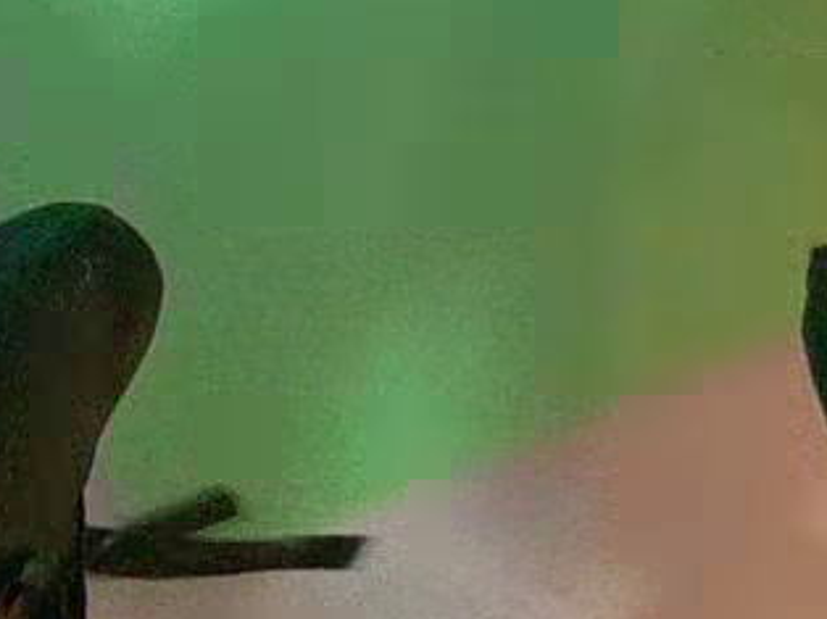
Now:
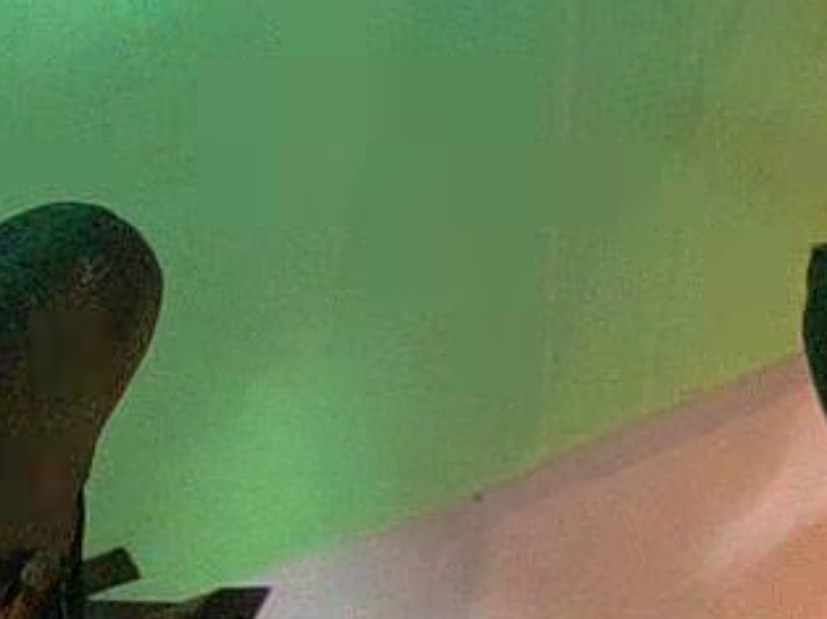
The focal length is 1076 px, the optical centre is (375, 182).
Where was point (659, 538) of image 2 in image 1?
[768, 505]
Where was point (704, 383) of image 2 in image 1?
hidden
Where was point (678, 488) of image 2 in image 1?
[787, 456]
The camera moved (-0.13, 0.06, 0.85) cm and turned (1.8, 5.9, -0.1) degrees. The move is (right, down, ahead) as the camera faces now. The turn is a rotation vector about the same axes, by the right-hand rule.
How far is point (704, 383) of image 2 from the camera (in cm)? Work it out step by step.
Match in image 1: hidden, so can't triangulate
Depth ≈ 40.4 cm
